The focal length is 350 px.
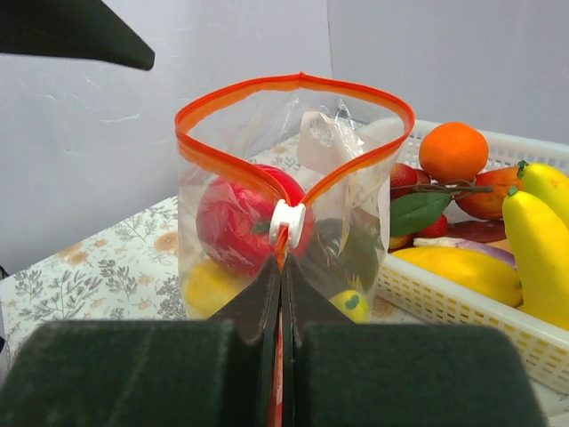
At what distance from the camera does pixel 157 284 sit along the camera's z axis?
0.455 metres

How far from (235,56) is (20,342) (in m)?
0.552

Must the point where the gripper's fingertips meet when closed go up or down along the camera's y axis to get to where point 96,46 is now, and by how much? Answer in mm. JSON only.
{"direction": "up", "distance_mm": 109}

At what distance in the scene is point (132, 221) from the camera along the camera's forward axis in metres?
0.585

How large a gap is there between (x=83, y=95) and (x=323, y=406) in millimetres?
614

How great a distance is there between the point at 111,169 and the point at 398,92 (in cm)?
55.5

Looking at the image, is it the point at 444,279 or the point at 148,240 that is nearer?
the point at 444,279

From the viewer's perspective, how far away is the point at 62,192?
1.825ft

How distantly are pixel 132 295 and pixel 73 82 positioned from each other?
1.071 feet

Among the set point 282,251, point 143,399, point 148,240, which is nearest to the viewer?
point 143,399

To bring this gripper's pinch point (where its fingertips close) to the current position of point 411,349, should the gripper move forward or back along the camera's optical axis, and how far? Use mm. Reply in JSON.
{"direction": "back", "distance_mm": 117}

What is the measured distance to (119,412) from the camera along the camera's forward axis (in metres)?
0.029

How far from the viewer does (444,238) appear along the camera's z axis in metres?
0.352

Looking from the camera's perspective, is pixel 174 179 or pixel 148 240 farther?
pixel 174 179

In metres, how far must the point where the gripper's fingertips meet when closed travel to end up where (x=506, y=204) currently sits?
0.147

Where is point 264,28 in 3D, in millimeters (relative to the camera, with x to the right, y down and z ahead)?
(-39, -358, 660)

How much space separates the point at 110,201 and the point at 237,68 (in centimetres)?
33.7

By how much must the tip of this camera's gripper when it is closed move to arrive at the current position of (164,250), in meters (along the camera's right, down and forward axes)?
(-0.175, 0.029, 0.359)

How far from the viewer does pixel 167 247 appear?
51.3 cm

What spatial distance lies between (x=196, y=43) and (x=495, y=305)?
0.585 m

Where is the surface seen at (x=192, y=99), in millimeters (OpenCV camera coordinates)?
(-166, -213, 627)

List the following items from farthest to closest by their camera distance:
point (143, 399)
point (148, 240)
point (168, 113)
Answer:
point (168, 113) → point (148, 240) → point (143, 399)

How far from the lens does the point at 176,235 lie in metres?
0.534

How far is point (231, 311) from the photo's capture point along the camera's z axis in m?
0.086

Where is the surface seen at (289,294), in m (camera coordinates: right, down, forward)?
(0.001, 0.022, 0.099)

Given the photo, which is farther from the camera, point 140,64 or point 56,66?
point 56,66

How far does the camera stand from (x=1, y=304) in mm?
469
